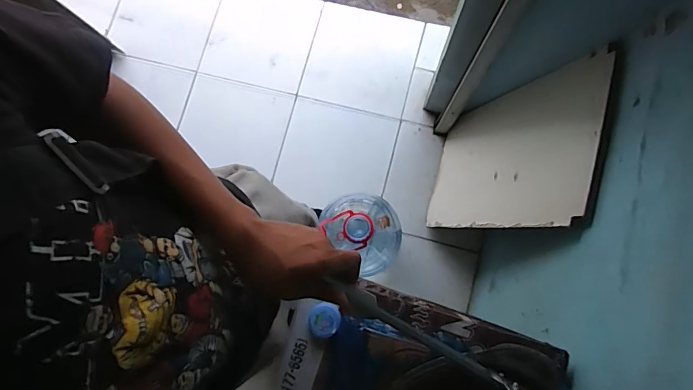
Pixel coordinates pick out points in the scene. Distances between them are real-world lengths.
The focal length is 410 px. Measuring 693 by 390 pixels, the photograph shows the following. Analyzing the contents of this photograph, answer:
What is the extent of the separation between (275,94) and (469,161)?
73.5cm

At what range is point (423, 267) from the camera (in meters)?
1.400

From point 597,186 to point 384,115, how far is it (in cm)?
80.8

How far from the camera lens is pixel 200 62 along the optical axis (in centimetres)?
155.0

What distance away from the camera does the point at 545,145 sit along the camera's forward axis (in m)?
0.969

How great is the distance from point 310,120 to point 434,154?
0.466 metres

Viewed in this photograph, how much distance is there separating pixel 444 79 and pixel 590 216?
0.592 meters

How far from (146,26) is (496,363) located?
1.660 metres

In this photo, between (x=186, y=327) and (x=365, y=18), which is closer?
(x=186, y=327)

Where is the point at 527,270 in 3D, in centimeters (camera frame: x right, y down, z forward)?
(44.5, 18.6, 101.4)

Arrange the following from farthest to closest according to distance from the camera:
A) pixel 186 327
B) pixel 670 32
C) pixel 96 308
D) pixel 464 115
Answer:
pixel 464 115
pixel 670 32
pixel 186 327
pixel 96 308

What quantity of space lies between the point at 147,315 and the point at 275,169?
1276 mm

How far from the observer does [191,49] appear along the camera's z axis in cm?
156.2

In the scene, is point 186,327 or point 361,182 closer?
point 186,327

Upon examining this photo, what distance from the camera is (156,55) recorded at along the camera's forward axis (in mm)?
1553

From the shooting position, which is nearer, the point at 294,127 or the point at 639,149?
the point at 639,149

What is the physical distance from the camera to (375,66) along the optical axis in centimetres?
152.5

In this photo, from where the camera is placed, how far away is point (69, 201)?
0.239 metres

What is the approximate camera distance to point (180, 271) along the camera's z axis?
1.147 ft

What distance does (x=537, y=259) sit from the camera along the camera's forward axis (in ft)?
3.225

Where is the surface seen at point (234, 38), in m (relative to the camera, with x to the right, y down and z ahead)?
(-0.424, -0.595, 1.566)

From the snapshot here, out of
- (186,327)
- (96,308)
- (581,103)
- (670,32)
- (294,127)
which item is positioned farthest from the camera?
(294,127)

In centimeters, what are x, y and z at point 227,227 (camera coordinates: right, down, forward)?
(-12.3, 3.3, 42.5)
